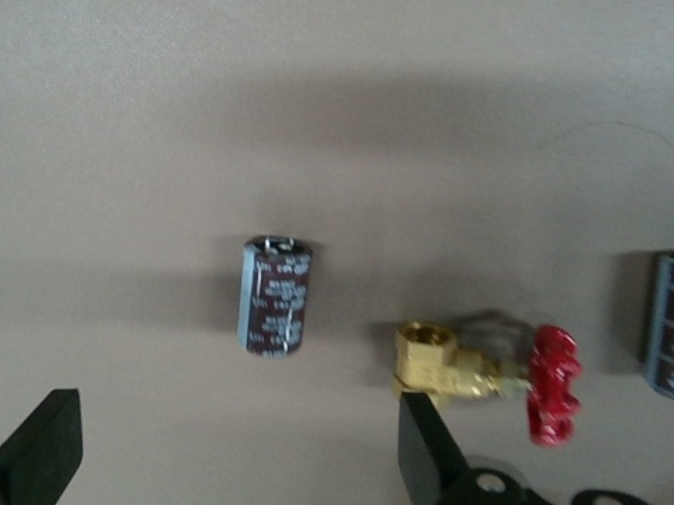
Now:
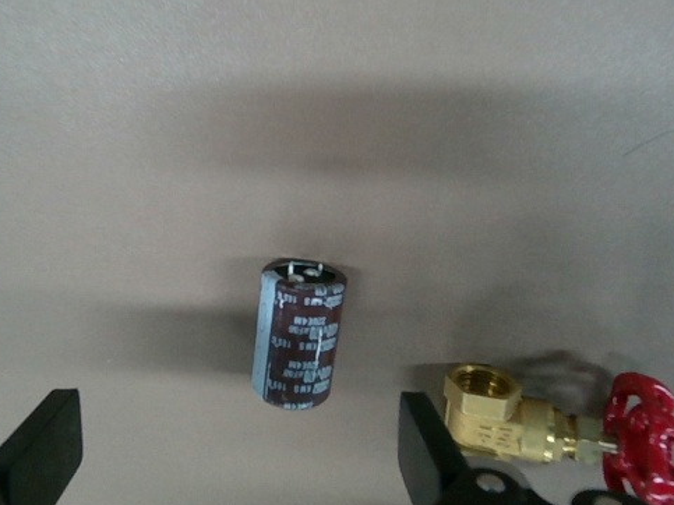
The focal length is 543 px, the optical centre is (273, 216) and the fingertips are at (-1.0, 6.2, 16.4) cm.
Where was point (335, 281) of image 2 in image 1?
[303, 252]
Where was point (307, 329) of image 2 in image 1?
[280, 291]
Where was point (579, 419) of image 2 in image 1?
[503, 363]
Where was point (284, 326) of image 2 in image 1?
[262, 289]
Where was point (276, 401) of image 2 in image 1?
[256, 350]
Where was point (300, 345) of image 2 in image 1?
[275, 304]
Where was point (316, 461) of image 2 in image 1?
[291, 401]
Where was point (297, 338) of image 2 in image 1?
[272, 298]
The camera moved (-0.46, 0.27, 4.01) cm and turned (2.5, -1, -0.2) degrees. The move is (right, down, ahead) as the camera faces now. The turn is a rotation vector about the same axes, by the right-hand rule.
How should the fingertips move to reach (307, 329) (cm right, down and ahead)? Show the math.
In image 1: (280, 291)
Lens distortion: small
Corrected for the turn = (280, 291) rotated by (-2.5, 1, 0.2) degrees = (289, 315)
Disparity in x = 289 - 307 = -18 px
Pixels from centre = 289 - 273 = 16 px
Depth = (focal length * move right - pixels from centre * move ahead) / disparity = (543 * (-0.46) - 16 * 4.01) / (-18) = (-249.78 - 64.16) / (-18) = -313.94 / (-18) = 17.4 cm
Right of the camera = (x - centre x) * depth / focal length = (307 - 273) * 17.4 / 543 = 1.1 cm
Down from the camera = (y - centre y) * depth / focal length = (329 - 216) * 17.4 / 543 = 3.6 cm
Offset = (right, down, depth) - fingertips = (1.1, 3.6, 17.4) - (-1.0, 6.2, 16.4) = (2.1, -2.6, 1.0) cm
Between the fingers? no
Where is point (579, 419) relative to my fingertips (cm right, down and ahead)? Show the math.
In image 1: (503, 363)
Lens distortion: small
Corrected for the turn = (503, 363) rotated by (-2.5, 1, 0.2) degrees = (517, 391)
Disparity in x = 517 - 579 = -62 px
Pixels from centre = 517 - 273 = 244 px
Depth = (focal length * move right - pixels from centre * move ahead) / disparity = (543 * (-0.46) - 244 * 4.01) / (-62) = (-249.78 - 978.44) / (-62) = -1228.22 / (-62) = 19.8 cm
Right of the camera ≈ 11.3 cm
Down from the camera ≈ 7.5 cm
Offset = (right, down, depth) - fingertips = (11.3, 7.5, 19.8) - (-1.0, 6.2, 16.4) = (12.3, 1.3, 3.4) cm
Between the fingers? no
